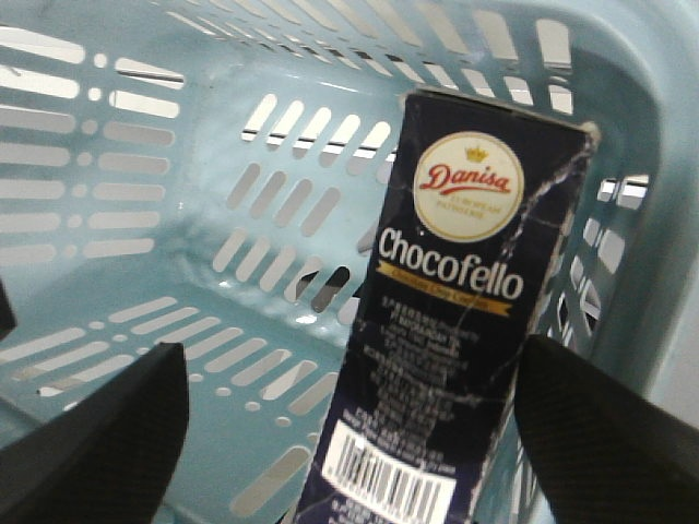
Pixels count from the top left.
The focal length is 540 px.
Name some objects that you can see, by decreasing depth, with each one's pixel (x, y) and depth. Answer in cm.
- light blue plastic basket: [210, 176]; 34.1 cm
- black cookie box: [481, 198]; 11.3 cm

